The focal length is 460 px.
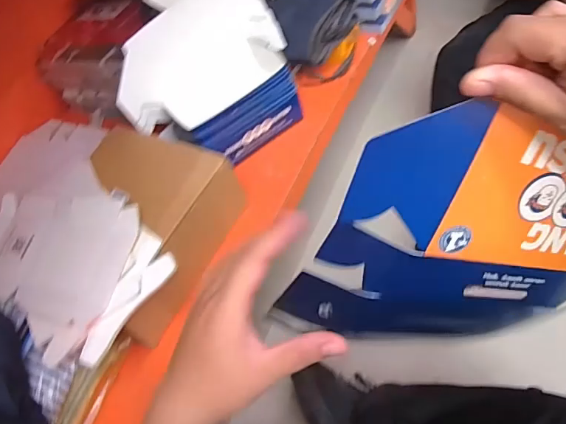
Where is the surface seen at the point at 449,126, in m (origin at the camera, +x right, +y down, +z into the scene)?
(0.080, -0.042, 0.209)

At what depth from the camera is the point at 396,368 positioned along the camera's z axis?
67.8cm

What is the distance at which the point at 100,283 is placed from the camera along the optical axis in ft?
1.73

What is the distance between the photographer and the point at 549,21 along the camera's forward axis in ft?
0.52

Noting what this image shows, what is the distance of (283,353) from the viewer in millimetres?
251

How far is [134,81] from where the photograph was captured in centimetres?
68.5

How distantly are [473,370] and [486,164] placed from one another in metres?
0.53

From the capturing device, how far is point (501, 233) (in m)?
0.25

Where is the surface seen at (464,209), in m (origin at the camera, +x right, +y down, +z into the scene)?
(0.098, -0.002, 0.235)

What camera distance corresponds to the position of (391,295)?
1.012 feet

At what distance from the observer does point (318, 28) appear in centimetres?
75.9

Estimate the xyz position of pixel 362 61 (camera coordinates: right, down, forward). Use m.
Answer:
(0.144, -0.289, 0.829)

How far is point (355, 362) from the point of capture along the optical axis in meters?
0.70

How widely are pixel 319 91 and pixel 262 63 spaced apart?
115 mm

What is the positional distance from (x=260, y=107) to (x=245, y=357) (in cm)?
51.0

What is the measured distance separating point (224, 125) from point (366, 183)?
481mm

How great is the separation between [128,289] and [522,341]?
595 millimetres
